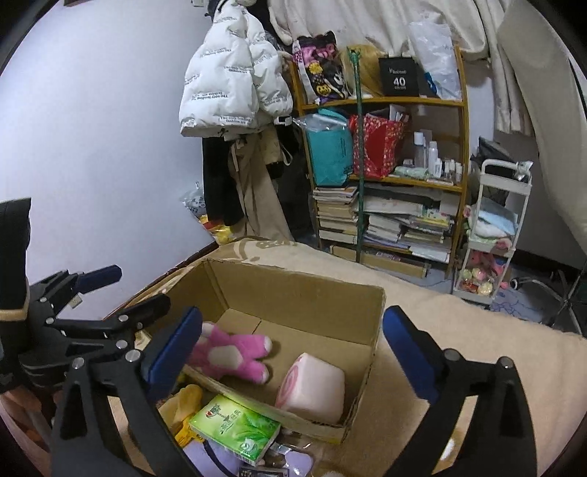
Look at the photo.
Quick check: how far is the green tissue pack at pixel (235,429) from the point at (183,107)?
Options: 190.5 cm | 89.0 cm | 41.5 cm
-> 89.0 cm
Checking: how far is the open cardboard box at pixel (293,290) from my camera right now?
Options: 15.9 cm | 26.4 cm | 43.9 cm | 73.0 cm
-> 26.4 cm
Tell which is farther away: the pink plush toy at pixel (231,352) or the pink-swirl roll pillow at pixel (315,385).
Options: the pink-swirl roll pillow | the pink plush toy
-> the pink plush toy
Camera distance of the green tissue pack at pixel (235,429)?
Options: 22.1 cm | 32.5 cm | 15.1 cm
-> 15.1 cm
